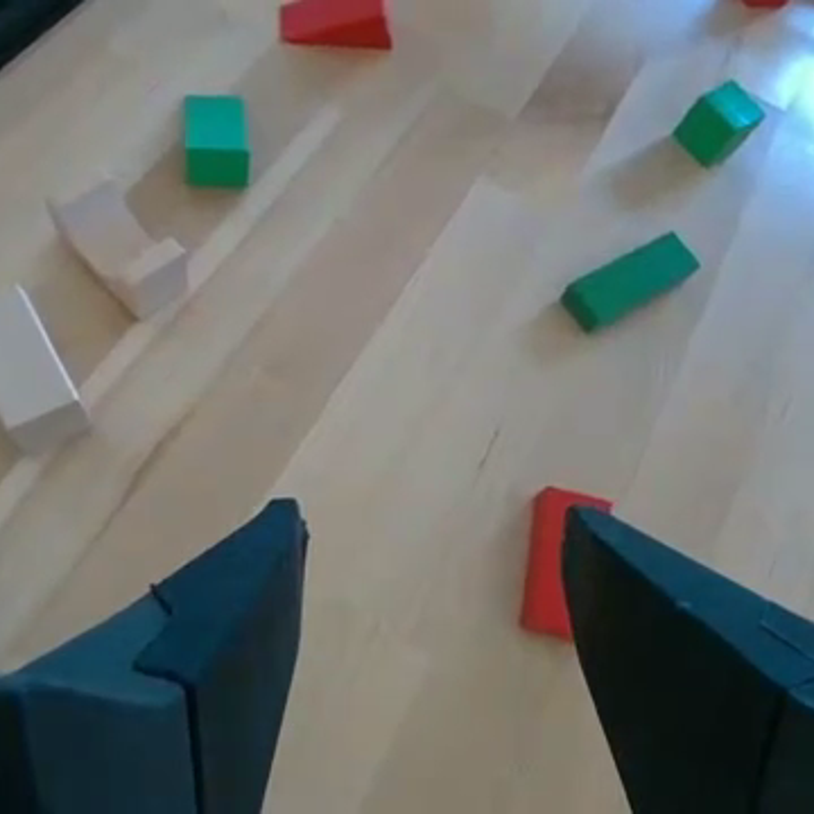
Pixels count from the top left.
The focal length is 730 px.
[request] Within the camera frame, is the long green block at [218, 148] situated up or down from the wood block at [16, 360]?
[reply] up
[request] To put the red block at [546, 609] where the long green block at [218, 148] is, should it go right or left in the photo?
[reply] left
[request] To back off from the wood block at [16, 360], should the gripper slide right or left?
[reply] right
